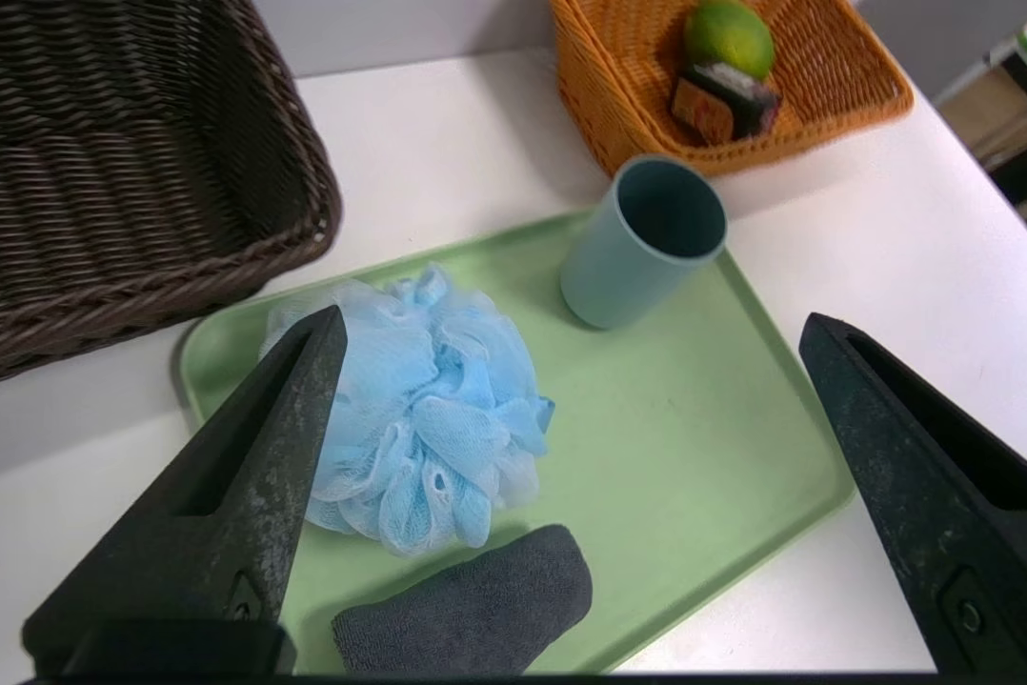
**the teal cup how wide
[m]**
0.065 m

**How far away does the dark grey towel sit from the point where this was shot in m?**
0.281 m

**How long is it, the teal cup in m?**
0.113 m

